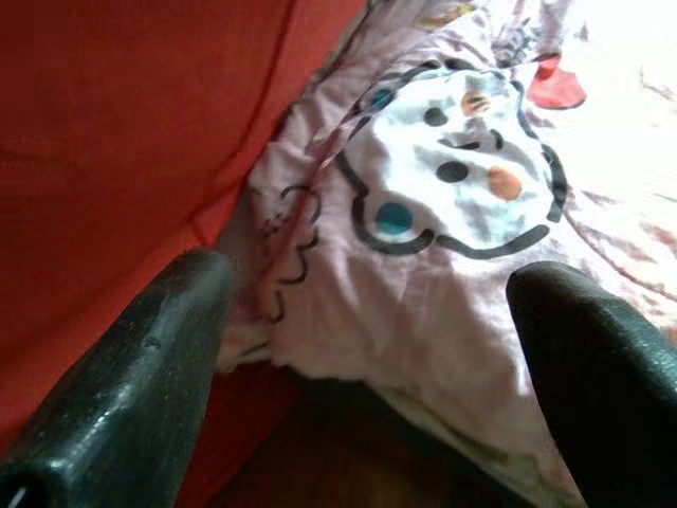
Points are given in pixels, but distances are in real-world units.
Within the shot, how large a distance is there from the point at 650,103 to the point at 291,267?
345 mm

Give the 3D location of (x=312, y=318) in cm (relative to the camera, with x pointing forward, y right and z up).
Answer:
(32.8, -2.1, -5.0)

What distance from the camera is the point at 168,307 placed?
71mm

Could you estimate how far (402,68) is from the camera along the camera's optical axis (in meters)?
0.376

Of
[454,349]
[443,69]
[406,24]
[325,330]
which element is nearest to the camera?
[454,349]

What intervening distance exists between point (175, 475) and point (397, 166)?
0.275m

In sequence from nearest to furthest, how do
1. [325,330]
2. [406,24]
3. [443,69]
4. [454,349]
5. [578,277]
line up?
[578,277], [454,349], [325,330], [443,69], [406,24]

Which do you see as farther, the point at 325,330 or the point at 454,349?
the point at 325,330

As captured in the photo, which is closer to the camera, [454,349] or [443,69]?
[454,349]

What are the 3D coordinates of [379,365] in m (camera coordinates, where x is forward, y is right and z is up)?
(0.325, 0.030, -0.086)

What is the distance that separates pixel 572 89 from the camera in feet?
1.227

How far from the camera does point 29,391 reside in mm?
191

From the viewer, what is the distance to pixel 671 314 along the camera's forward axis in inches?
10.48

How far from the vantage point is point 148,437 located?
0.060 m

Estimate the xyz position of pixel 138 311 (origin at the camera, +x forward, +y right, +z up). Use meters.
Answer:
(0.069, -0.033, -0.009)

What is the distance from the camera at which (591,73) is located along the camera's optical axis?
1.264 feet

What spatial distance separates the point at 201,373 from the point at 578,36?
1.527 ft

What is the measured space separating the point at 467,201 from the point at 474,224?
0.76 inches

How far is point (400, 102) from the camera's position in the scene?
0.347 metres

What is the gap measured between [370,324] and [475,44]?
27.2 centimetres

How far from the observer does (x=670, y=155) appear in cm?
33.8

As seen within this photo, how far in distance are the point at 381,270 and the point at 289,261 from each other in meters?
0.075

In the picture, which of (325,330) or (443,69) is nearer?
(325,330)
